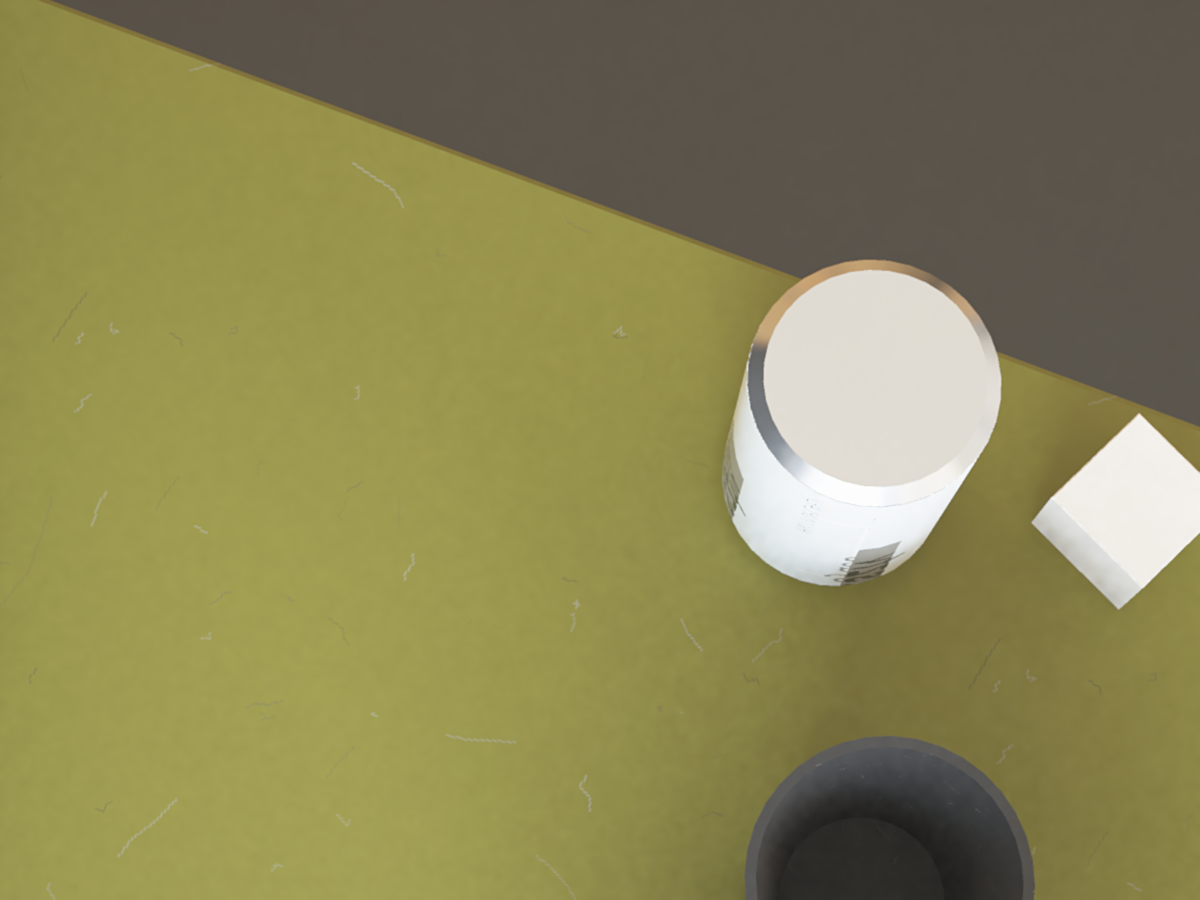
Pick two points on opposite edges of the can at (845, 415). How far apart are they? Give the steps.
Real size ≈ 6.4 cm
Edge pixels: (749, 355), (957, 487)
Size in pixels = √((957 − 749)² + (487 − 355)²) = 246 px
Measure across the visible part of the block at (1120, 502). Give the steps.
Real size ≈ 3.6 cm
Edge pixels: (1084, 466), (1174, 556)
Size in pixels = √((1174 − 1084)² + (556 − 466)²) = 127 px
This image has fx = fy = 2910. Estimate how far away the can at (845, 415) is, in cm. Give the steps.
Distance = focal length × real size ÷ size in pixels = 2910 × 6.4 ÷ 246 = 75.7 cm
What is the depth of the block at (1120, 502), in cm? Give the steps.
Distance = focal length × real size ÷ size in pixels = 2910 × 3.6 ÷ 127 = 82.5 cm
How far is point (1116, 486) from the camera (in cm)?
83.3
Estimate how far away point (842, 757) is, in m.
0.777
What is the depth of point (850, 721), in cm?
85.3
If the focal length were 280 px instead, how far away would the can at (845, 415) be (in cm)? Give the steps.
Distance = focal length × real size ÷ size in pixels = 280 × 6.4 ÷ 246 = 7.3 cm
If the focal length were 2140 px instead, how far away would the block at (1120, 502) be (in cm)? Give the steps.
Distance = focal length × real size ÷ size in pixels = 2140 × 3.6 ÷ 127 = 60.7 cm
